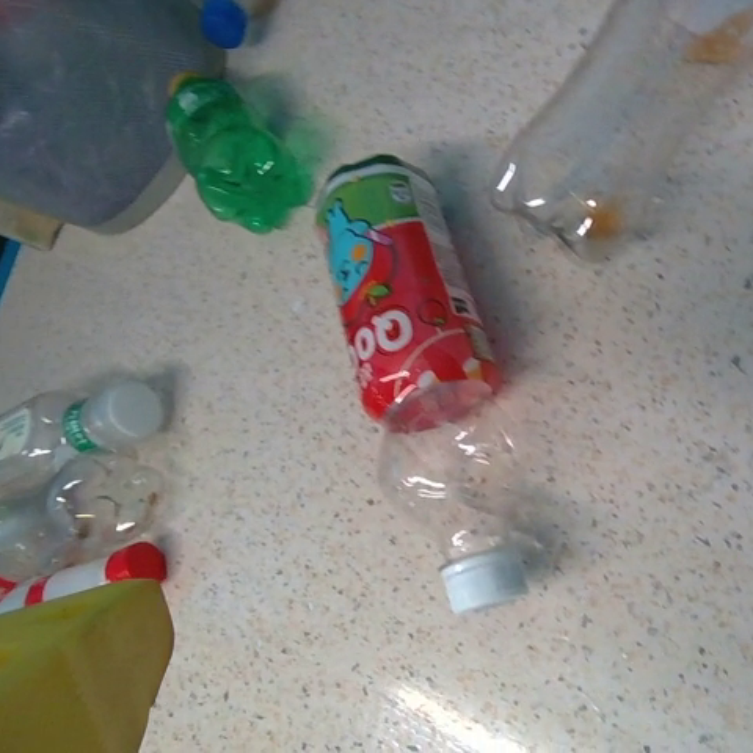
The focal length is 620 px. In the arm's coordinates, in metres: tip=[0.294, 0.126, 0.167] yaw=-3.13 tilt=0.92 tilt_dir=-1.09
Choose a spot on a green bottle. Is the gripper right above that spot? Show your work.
Green bottle: pixel (242, 149)
Going straight down, the gripper lands at: (694, 598)
Error right in the image ≈ -0.218 m
Error up in the image ≈ 0.256 m
Image right, in the arm's axes = (cos(yaw), sin(yaw)) = (cos(-3.13), sin(-3.13)) = (-1.000, -0.012)
Image up, in the arm's axes = (-sin(yaw), cos(yaw)) = (0.012, -1.000)
Move = error right · image right + error up · image up = -0.218 · (-1.000, -0.012) + 0.256 · (0.012, -1.000) = (0.221, -0.253) m
Target = tip + move = (0.294, 0.126) + (0.221, -0.253) = (0.515, -0.127) m
Length of the move = √(0.221² + (-0.253)²) = 0.336 m
Lined up (within 0.02 m)? 0.336 ≥ 0.02, so no
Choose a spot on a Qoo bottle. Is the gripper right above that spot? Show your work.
Qoo bottle: pixel (407, 336)
Going straight down, the gripper lands at: (694, 598)
Error right in the image ≈ -0.085 m
Error up in the image ≈ 0.100 m
Image right, in the arm's axes = (cos(yaw), sin(yaw)) = (cos(-3.13), sin(-3.13)) = (-1.000, -0.012)
Image up, in the arm's axes = (-sin(yaw), cos(yaw)) = (0.012, -1.000)
Move = error right · image right + error up · image up = -0.085 · (-1.000, -0.012) + 0.100 · (0.012, -1.000) = (0.086, -0.099) m
Target = tip + move = (0.294, 0.126) + (0.086, -0.099) = (0.380, 0.027) m
Length of the move = √(0.086² + (-0.099)²) = 0.131 m
Lined up (within 0.02 m)? 0.131 ≥ 0.02, so no
